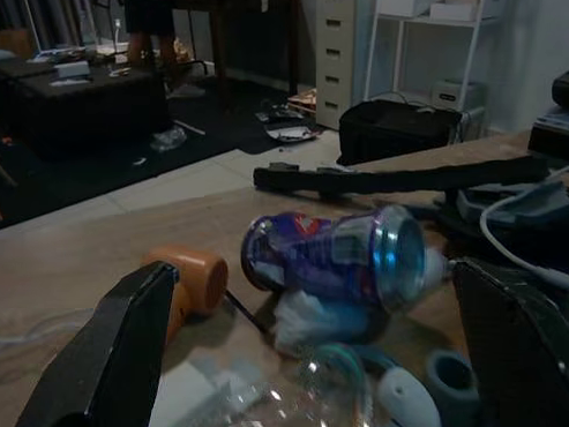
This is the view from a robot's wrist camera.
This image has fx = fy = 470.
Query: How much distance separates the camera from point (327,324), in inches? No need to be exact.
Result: 10 in
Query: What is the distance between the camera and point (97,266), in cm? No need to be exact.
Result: 34 cm
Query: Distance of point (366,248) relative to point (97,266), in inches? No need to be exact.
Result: 8 in
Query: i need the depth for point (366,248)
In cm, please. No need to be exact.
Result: 26 cm
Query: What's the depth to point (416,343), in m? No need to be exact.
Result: 0.27 m
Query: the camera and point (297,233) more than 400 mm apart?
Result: nope
